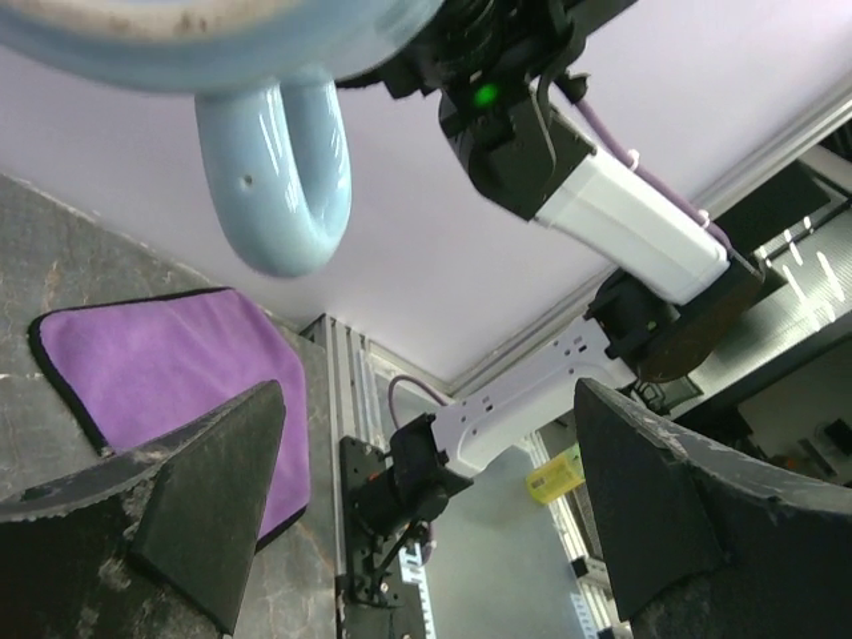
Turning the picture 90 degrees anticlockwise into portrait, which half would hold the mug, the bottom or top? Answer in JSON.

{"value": "bottom"}

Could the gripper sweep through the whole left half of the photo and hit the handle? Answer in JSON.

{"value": "yes"}

